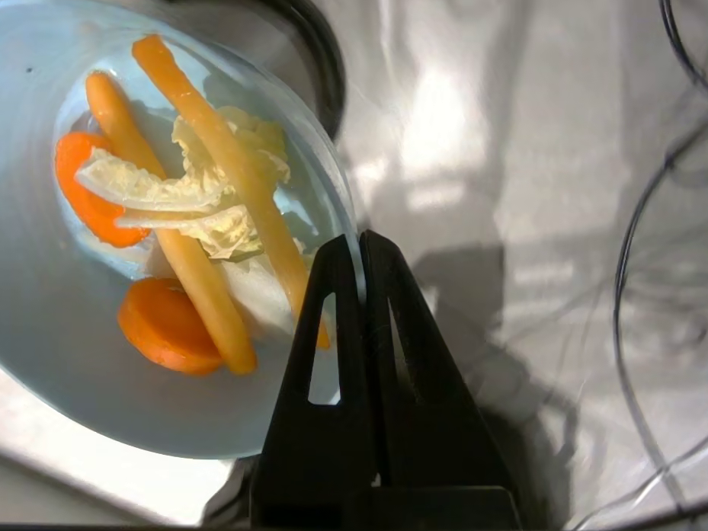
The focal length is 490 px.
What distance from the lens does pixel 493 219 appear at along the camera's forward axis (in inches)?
23.83

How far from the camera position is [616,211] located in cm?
58.6

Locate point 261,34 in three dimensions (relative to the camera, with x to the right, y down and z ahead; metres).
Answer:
(-0.097, -0.237, 0.497)

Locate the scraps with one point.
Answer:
(186, 214)

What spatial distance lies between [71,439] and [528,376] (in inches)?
35.46

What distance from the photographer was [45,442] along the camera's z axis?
3.300ft

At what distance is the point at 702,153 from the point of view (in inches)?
21.12

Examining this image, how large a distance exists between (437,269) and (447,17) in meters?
0.305

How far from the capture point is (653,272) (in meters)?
0.632

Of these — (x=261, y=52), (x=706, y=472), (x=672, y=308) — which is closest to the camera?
(x=261, y=52)

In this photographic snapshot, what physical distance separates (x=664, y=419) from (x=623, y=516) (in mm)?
280

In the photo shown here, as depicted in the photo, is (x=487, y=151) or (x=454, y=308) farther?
(x=454, y=308)

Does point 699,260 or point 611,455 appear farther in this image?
point 611,455

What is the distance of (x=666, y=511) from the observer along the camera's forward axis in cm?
93.7

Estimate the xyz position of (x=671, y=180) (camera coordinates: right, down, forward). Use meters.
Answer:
(0.344, -0.092, 0.558)

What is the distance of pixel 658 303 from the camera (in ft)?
2.159

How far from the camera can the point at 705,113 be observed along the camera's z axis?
0.512 metres

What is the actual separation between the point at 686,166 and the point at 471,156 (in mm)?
225
